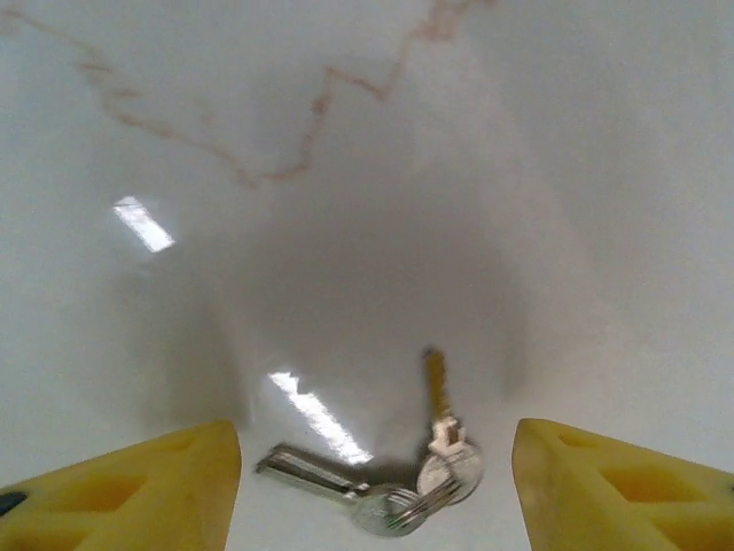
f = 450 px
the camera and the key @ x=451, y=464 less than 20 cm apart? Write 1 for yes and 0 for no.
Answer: 1
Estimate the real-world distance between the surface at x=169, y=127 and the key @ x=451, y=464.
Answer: 96 mm
